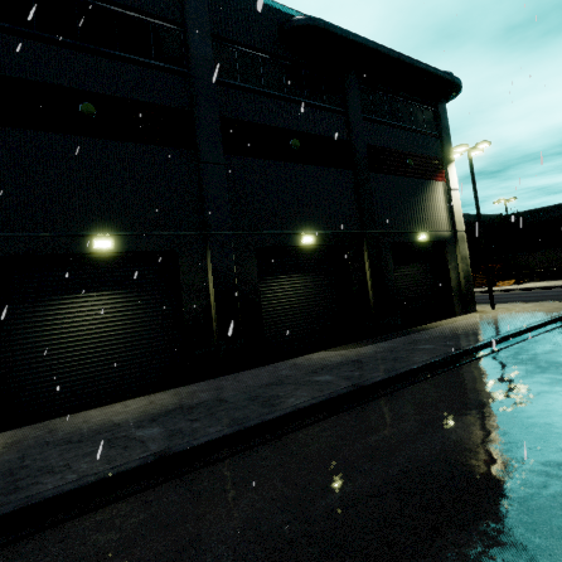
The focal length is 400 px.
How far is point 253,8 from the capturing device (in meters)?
16.2

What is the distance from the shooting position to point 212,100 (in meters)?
14.5

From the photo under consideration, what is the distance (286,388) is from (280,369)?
2.68m

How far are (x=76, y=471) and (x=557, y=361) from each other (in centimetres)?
1220

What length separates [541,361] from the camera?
1167cm

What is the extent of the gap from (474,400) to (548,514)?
14.6ft

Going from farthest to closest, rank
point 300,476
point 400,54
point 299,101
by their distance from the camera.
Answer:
point 400,54 > point 299,101 > point 300,476

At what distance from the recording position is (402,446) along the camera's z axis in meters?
7.12

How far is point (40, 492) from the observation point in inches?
257

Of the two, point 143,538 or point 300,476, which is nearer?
point 143,538

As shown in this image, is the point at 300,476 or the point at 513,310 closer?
the point at 300,476

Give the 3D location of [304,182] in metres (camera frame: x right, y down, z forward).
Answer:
(1.03, -4.31, 17.02)

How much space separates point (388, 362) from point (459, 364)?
6.84 ft

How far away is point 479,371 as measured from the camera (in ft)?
37.5

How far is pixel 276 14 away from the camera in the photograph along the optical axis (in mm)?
16882

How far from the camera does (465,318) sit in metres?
21.5

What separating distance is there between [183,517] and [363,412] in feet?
15.2

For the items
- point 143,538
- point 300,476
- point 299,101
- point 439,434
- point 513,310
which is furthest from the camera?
point 513,310

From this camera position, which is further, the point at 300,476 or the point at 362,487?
the point at 300,476

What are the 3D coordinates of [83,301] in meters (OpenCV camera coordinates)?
(-5.77, 0.55, 12.13)

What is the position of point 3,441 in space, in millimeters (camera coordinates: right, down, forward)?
(-6224, 3556, 9562)

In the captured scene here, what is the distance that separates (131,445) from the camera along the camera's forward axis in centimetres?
819

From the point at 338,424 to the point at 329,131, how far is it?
45.2 ft
